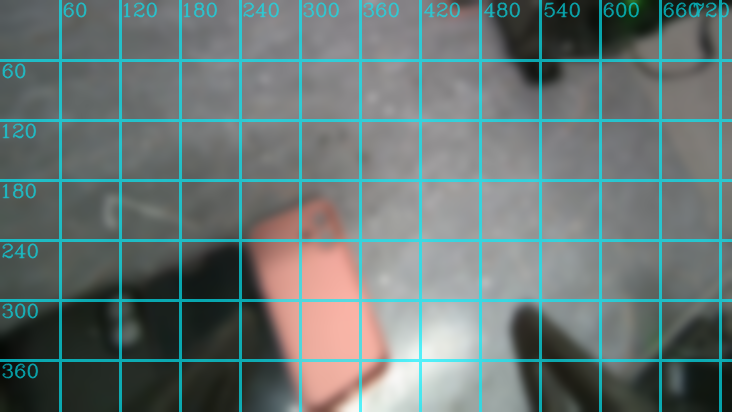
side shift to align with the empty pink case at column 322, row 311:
0.054 m left
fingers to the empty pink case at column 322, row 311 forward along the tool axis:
0.094 m
